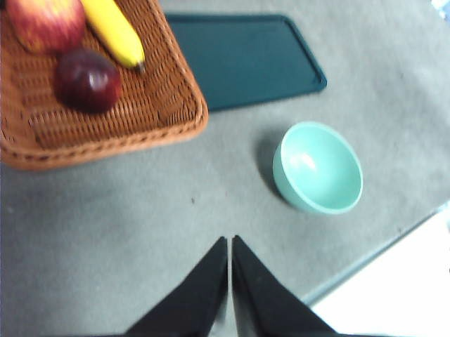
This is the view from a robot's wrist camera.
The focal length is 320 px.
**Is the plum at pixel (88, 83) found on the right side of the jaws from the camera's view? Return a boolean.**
false

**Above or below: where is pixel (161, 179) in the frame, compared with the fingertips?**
above

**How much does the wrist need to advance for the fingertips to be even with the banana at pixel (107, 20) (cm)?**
~28.2 cm

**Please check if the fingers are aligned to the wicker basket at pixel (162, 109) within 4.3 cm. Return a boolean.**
false

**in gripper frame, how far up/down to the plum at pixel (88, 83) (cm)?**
up by 4.1 cm

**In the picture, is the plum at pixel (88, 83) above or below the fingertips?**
above

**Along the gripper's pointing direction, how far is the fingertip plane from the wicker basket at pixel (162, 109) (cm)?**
~26.9 cm

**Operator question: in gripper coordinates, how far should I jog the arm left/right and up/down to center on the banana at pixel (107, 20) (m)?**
left by 0.136 m, then up by 0.100 m

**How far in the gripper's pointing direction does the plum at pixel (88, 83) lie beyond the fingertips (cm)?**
~20.1 cm

